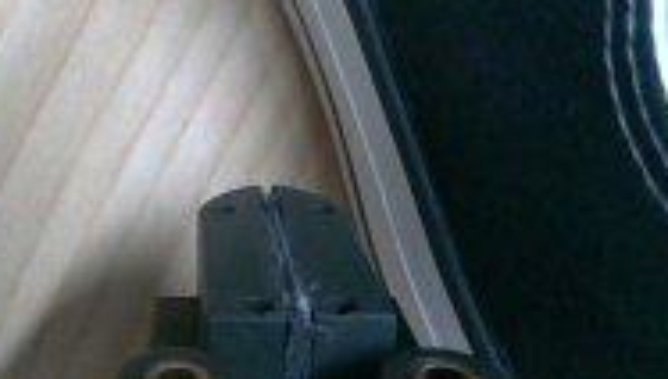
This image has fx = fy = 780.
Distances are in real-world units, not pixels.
Calculate the distance from pixel (8, 130) to pixel (241, 134).
3.8 centimeters

Work out how far pixel (294, 173) is from the camera's viewpoint.
13.0 centimeters

Say the depth of pixel (505, 291).
8.8 centimeters

How far from the camera would you say pixel (241, 134) is?
12.9 centimeters

Next, the distance between pixel (323, 219) and pixel (505, 291).
2.3 centimeters

How much farther off is pixel (8, 130) than pixel (323, 219)?
2.2 centimeters

distance from camera to pixel (444, 94)?
9.7 centimeters

